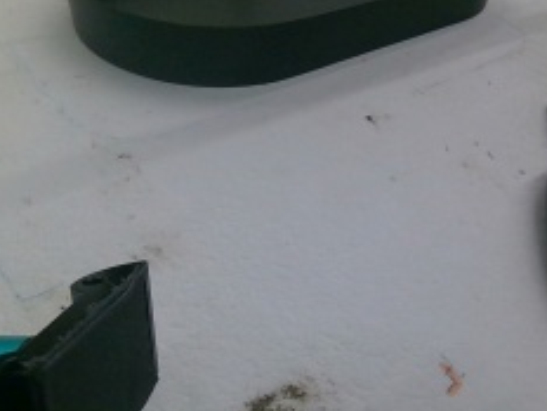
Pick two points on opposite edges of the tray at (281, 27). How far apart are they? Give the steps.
Physical size ~ 19.5 cm
Opposite edges: (78, 34), (423, 34)
Size in the image = 423 - 78 = 345 px
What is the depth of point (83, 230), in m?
0.183
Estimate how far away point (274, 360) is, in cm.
15.8
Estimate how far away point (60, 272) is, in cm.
16.9
